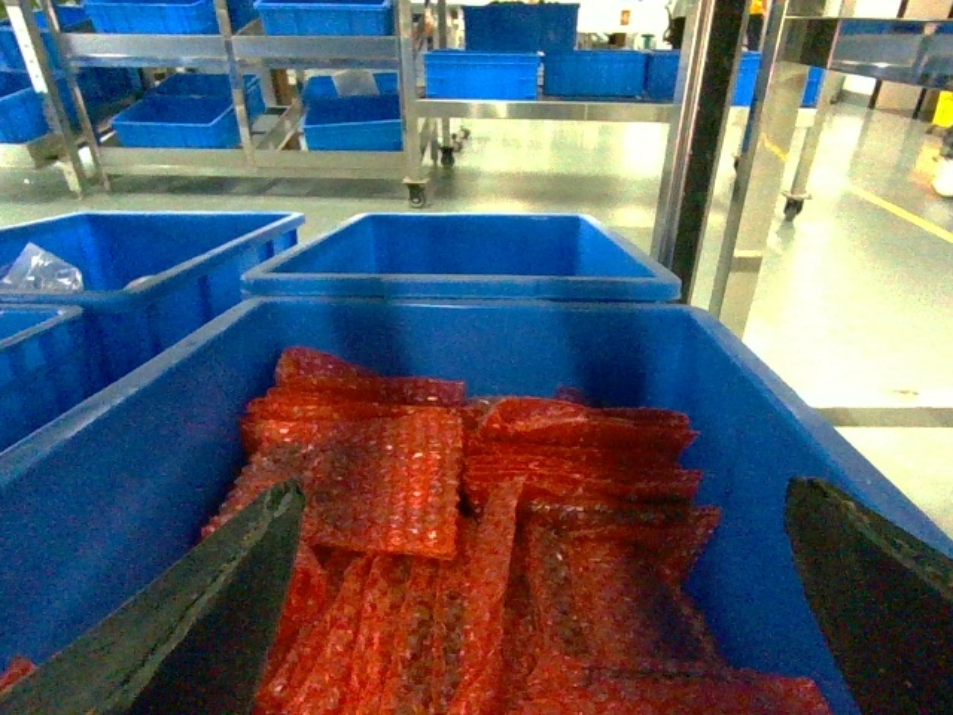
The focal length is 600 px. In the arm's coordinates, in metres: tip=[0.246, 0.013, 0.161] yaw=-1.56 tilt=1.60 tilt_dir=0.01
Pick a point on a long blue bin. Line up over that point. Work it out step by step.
Long blue bin: pixel (110, 490)
Where the gripper would land: below the image
Error right in the image: about -0.185 m
Error up in the image: about 0.134 m
Image right, in the arm's axes = (cos(yaw), sin(yaw)) = (cos(-1.56), sin(-1.56)) = (0.011, -1.000)
Image up, in the arm's axes = (-sin(yaw), cos(yaw)) = (1.000, 0.011)
Move = error right * image right + error up * image up = -0.185 * (0.011, -1.000) + 0.134 * (1.000, 0.011) = (0.132, 0.186) m
Target = tip + move = (0.246, 0.013) + (0.132, 0.186) = (0.378, 0.199) m
Length of the move = sqrt(0.132^2 + 0.186^2) = 0.228 m
Already lined up (within 0.02 m)? 0.228 >= 0.02, so no
